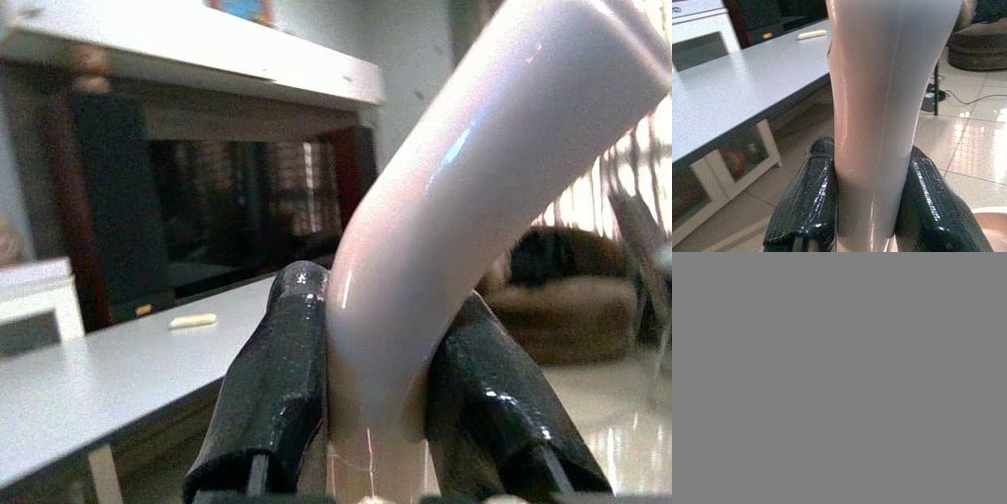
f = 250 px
The surface at column 956, row 165 has a depth from the camera of 111.6 centimeters.
Taking depth into account, the surface at column 830, row 190 and the surface at column 870, row 187 are 1.1 centimeters apart.
The camera sees the surface at column 830, row 190 at a depth of 6.6 centimeters.
